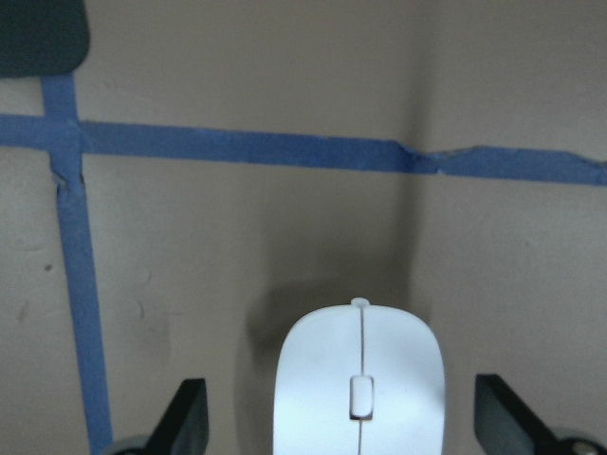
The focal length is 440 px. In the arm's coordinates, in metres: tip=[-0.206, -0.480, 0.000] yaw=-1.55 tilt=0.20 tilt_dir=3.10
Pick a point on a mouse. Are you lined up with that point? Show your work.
Mouse: at (359, 366)
Going straight down, the gripper lands at: (338, 389)
Error right in the image ≈ 0.005 m
Error up in the image ≈ 0.021 m
Image right, in the arm's axes = (cos(yaw), sin(yaw)) = (cos(-1.55), sin(-1.55)) = (0.021, -1.000)
Image up, in the arm's axes = (-sin(yaw), cos(yaw)) = (1.000, 0.021)
Move = error right × image right + error up × image up = 0.005 × (0.021, -1.000) + 0.021 × (1.000, 0.021) = (0.021, -0.005) m
New position = tip + move = (-0.206, -0.480) + (0.021, -0.005) = (-0.185, -0.485) m
Distance to move = √(0.021² + (-0.005)²) = 0.022 m
Lined up (within 0.02 m)? 0.022 ≥ 0.02, so no
